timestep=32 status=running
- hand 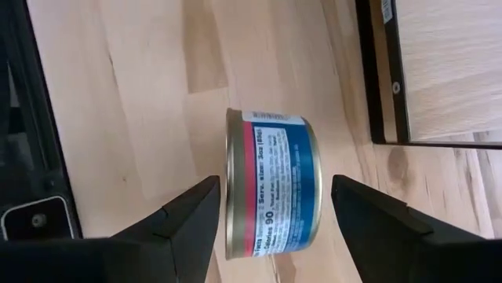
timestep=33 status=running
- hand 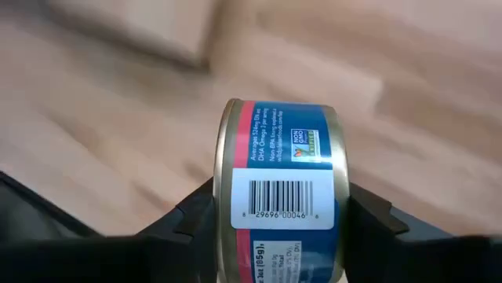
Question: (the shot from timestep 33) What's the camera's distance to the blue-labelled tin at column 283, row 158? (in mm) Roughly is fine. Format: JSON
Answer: {"answer_mm": 83}

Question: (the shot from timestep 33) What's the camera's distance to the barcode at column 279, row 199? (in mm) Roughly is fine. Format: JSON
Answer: {"answer_mm": 79}

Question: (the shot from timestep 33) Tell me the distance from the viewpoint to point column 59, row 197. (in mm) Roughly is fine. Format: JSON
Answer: {"answer_mm": 371}

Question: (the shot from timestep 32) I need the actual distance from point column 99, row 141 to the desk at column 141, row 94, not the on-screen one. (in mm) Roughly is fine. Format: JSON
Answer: {"answer_mm": 47}

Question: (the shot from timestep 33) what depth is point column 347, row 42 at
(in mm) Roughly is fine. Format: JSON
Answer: {"answer_mm": 248}

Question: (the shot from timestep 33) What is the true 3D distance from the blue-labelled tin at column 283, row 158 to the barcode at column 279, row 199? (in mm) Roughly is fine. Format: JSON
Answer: {"answer_mm": 13}

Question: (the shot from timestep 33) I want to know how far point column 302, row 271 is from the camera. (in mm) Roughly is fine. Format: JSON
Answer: {"answer_mm": 83}

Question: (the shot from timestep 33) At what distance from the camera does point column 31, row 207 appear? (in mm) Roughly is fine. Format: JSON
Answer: {"answer_mm": 389}

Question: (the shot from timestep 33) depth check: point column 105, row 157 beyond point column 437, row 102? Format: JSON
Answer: {"answer": true}

